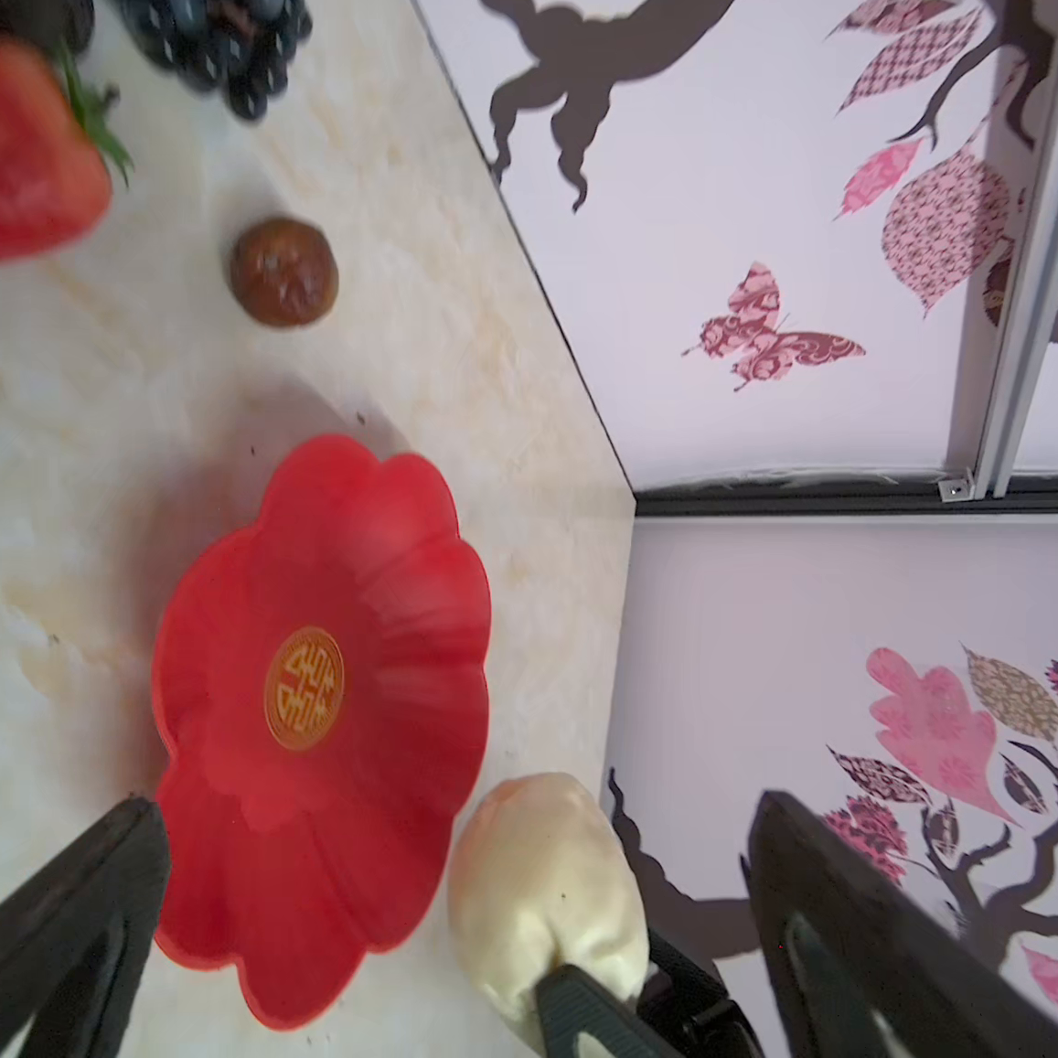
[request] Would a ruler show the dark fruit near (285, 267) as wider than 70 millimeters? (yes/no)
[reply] No
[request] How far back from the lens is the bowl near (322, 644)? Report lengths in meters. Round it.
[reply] 0.35 meters
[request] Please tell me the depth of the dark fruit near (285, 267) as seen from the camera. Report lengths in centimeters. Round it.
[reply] 29 centimeters
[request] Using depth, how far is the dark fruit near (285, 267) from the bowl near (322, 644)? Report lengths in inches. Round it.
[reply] 8 inches
